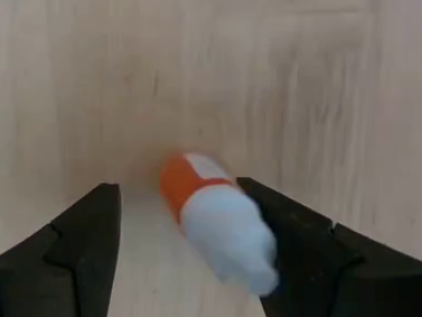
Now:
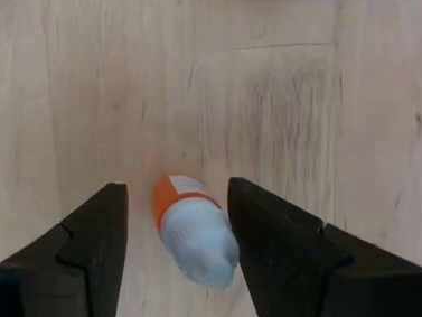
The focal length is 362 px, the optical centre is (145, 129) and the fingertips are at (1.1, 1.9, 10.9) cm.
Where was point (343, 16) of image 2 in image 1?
out of view
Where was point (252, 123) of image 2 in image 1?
[277, 99]
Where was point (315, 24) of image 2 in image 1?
out of view
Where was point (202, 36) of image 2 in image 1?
[223, 0]
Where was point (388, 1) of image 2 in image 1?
out of view
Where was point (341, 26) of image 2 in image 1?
out of view
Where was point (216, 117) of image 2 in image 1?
[237, 91]
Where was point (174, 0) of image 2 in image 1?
out of view
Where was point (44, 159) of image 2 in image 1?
[46, 137]
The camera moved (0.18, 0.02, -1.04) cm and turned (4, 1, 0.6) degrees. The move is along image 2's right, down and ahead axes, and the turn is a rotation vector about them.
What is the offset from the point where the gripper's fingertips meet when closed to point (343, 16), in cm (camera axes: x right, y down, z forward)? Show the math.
Same point in image 1: out of view, so can't triangulate
Depth: about 10.9 cm
Right of the camera = (x - centre x) * depth / focal length = (343 - 145) * 10.9 / 362 = 6.0 cm
Down from the camera = (y - centre y) * depth / focal length = (16 - 129) * 10.9 / 362 = -3.4 cm
From the fingertips = (right, down, depth) - fingertips = (6.0, -3.4, 10.9) - (1.1, 1.9, 10.9) = (4.9, -5.3, 0.0) cm
Would closing now pinch that exact spot? no
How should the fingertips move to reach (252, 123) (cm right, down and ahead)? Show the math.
Same point in image 1: (277, 99)
Lens distortion: small
Without the rotation = (277, 99) rotated by (-4, -1, -0.6) degrees = (269, 123)
Shift in x = 269 - 252 = 17 px
Pixels from centre = 269 - 145 = 124 px
Depth = (focal length * move right - pixels from centre * move ahead) / shift = (362 * 0.18 - 124 * (-1.04)) / 17 = (65.16 - (-128.96)) / 17 = 194.12 / 17 = 11.4 cm
Right of the camera = (x - centre x) * depth / focal length = (252 - 145) * 11.4 / 362 = 3.4 cm
Down from the camera = (y - centre y) * depth / focal length = (123 - 129) * 11.4 / 362 = -0.2 cm
From the fingertips = (right, down, depth) - fingertips = (3.4, -0.2, 11.4) - (1.1, 1.9, 10.9) = (2.3, -2.1, 0.5) cm
Would closing now pinch that exact spot? maybe
